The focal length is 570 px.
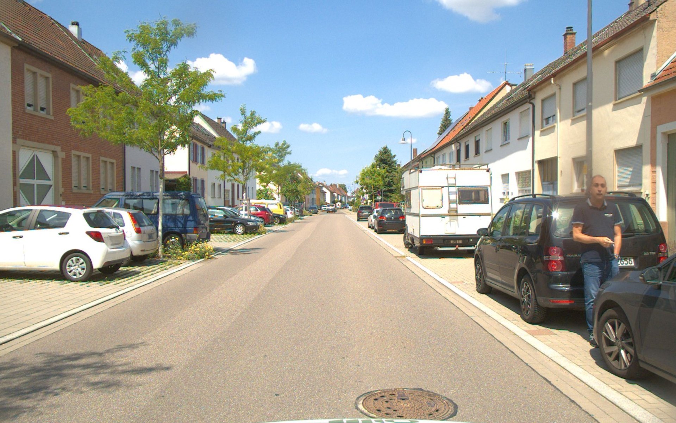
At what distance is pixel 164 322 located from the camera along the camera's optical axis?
781cm

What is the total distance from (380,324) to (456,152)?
41.5 metres

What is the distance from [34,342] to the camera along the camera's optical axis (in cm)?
674

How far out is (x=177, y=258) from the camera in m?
16.9

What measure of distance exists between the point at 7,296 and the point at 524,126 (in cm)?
2521

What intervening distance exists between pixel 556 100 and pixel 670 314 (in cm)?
2199

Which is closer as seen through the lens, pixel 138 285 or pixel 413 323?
pixel 413 323

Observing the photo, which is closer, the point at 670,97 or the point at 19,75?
the point at 670,97

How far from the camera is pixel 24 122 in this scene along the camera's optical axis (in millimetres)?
21869

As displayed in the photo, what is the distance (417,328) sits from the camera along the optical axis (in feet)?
24.2

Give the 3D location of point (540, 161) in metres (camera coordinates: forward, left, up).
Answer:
(26.74, -9.29, 2.08)

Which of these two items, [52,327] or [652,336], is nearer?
[652,336]

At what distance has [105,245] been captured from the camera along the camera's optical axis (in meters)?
11.9

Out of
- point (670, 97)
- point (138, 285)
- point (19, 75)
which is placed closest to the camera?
point (138, 285)

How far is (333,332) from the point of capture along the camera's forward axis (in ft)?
23.6

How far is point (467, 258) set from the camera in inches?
648

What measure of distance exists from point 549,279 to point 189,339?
445 centimetres

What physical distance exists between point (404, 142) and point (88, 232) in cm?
3482

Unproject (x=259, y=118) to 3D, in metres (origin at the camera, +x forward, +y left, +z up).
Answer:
(33.15, 4.88, 4.99)

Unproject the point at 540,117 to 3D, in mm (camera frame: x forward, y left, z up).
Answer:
(26449, -9184, 4019)

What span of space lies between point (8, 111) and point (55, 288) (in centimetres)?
1273

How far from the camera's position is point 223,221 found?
103 feet

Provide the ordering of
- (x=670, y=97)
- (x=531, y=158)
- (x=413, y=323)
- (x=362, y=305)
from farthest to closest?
(x=531, y=158) → (x=670, y=97) → (x=362, y=305) → (x=413, y=323)
